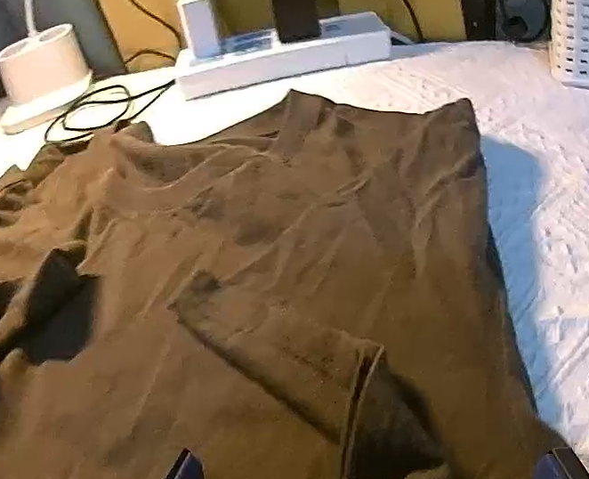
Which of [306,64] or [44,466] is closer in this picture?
[44,466]

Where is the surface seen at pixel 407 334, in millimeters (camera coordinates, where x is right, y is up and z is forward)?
(45, -38, 214)

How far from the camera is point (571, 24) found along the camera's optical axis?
0.339 meters

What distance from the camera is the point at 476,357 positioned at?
0.195m

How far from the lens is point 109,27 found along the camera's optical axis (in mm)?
537

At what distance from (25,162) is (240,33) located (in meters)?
0.232

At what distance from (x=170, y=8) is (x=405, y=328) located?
41.6cm

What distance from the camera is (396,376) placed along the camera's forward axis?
19.8 centimetres

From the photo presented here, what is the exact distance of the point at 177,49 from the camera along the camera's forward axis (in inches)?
21.19

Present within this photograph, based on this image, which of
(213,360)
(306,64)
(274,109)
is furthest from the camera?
(306,64)

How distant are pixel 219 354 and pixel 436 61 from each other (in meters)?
0.318

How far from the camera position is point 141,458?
20.4 cm

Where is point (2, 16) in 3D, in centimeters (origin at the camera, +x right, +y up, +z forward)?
(-33.3, 25.8, 52.1)

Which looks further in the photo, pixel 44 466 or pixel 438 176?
pixel 438 176

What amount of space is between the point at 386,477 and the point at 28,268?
0.252 metres

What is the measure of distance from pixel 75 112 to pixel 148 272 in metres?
0.294

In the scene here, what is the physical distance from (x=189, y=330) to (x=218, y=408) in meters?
0.048

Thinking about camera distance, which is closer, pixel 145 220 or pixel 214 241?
pixel 214 241

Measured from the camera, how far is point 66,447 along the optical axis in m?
0.213

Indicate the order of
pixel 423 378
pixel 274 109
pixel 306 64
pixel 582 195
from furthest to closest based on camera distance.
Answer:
pixel 306 64 → pixel 274 109 → pixel 582 195 → pixel 423 378

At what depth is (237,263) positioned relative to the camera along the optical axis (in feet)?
0.919

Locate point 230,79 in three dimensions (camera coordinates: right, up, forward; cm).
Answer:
(-5.7, 13.7, 45.8)

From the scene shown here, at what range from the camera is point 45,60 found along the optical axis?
1.700ft
